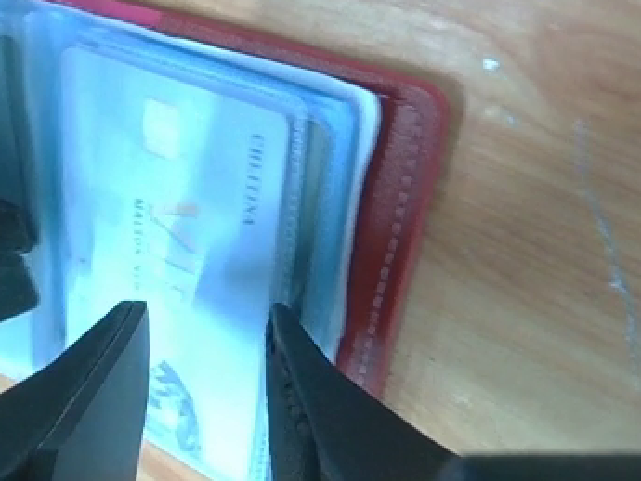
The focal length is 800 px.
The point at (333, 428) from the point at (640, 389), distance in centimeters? About 6.9 cm
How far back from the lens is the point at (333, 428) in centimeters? About 8.8 cm
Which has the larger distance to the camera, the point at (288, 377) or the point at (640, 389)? The point at (640, 389)
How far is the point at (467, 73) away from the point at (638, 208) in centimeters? About 3.3 cm
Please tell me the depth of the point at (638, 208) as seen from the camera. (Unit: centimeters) About 12.5 cm
